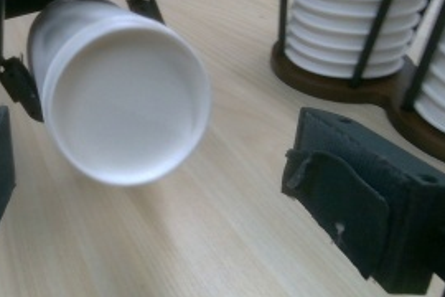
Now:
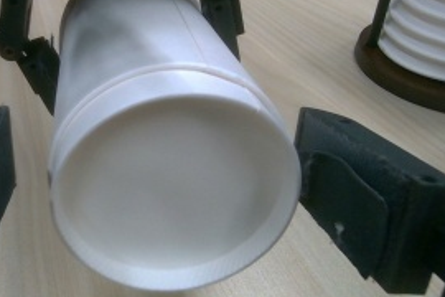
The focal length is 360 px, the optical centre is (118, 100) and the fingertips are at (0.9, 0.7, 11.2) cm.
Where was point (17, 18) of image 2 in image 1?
out of view
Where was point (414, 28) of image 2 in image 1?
[306, 38]
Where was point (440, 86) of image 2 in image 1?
[331, 81]
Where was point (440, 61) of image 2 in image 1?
[329, 62]
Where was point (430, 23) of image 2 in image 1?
[316, 33]
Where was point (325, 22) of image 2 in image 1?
[247, 39]
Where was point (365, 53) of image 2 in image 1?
[276, 61]
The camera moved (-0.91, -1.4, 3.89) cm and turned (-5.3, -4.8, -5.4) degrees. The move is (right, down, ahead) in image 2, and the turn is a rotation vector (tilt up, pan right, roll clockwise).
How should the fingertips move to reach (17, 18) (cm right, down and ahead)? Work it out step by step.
In image 1: out of view, so can't triangulate
Depth by eye ≈ 13.9 cm
Right of the camera = (x − centre x) × depth ÷ focal length = (17 − 118) × 13.9 ÷ 360 = -3.9 cm
Down from the camera = (y − centre y) × depth ÷ focal length = (18 − 100) × 13.9 ÷ 360 = -3.2 cm
Offset = (right, down, depth) − fingertips = (-3.9, -3.2, 13.9) − (0.9, 0.7, 11.2) = (-4.8, -3.9, 2.7) cm
If I closed now, would that point be between the fingertips? no
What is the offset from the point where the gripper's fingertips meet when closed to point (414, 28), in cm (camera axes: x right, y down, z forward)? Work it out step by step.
In image 1: (306, 38)
Lens distortion: small
Corrected for the turn = (306, 38) rotated by (5.3, 4.8, 5.4) degrees = (357, 20)
Shift in x = 357 − 414 = -57 px
Pixels from centre = 357 − 118 = 239 px
Depth = (focal length × move right − pixels from centre × move ahead) ÷ shift = (360 × (-0.91) − 239 × 3.89) ÷ (-57) = (-327.6 − 929.71) ÷ (-57) = -1257.31 ÷ (-57) = 22.1 cm
Right of the camera ≈ 18.4 cm
Down from the camera ≈ -4.5 cm
Offset = (right, down, depth) − fingertips = (18.4, -4.5, 22.1) − (0.9, 0.7, 11.2) = (17.5, -5.2, 10.9) cm
If I closed now, would that point be between the fingertips? no
